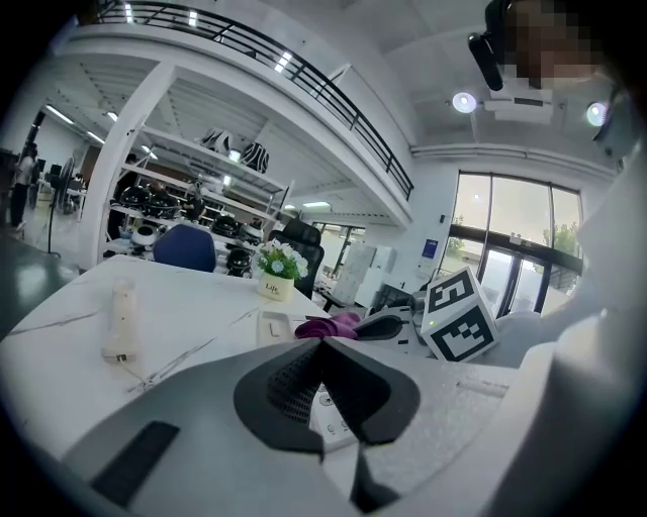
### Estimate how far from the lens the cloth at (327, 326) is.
20 cm.

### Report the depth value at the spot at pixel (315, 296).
414 cm.

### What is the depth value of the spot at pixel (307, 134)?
165 cm.

